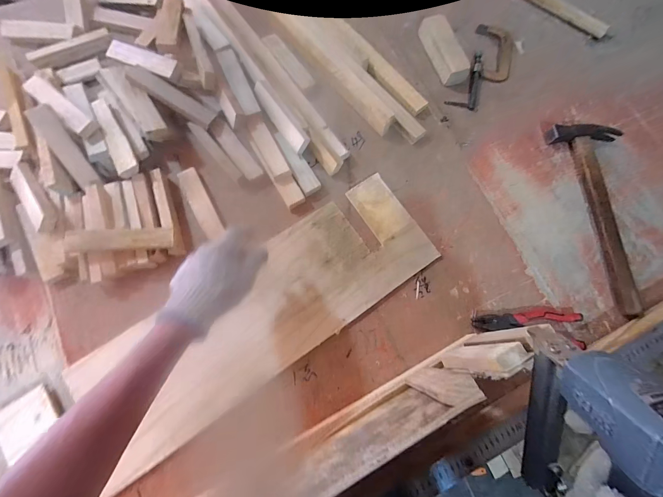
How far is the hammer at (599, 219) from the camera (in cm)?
57.9
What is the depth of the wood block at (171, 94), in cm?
55.5
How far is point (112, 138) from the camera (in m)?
0.52
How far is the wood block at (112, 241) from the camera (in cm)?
48.3
